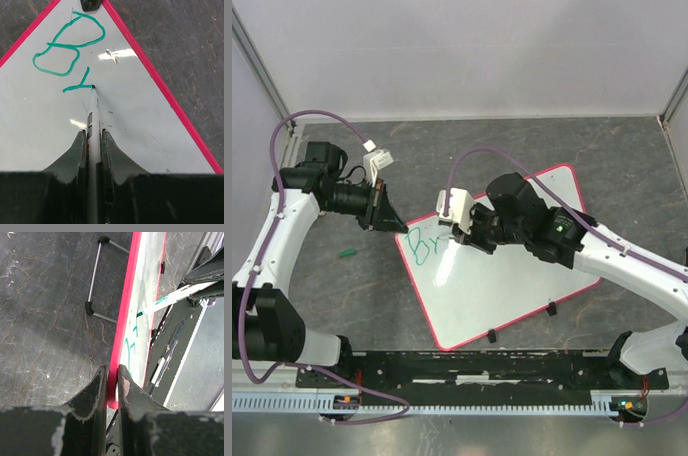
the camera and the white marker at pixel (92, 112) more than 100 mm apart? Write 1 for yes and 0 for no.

1

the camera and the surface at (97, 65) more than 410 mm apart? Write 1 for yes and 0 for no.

0

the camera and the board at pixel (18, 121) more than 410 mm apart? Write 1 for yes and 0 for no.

0

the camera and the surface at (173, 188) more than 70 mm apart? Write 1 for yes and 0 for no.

0

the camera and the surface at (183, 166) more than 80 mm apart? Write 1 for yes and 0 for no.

1

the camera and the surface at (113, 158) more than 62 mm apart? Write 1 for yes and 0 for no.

1

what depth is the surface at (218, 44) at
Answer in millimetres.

473 mm, roughly.

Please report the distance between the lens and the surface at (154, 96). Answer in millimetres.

It's 178 mm away.

